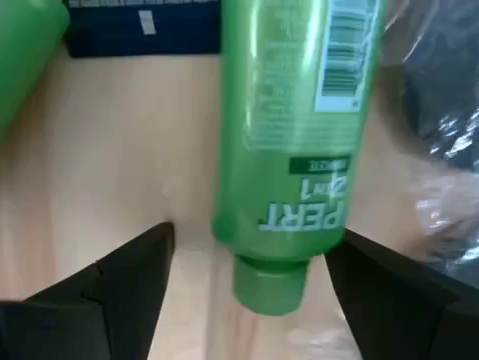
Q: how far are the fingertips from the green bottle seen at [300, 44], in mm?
about 64 mm
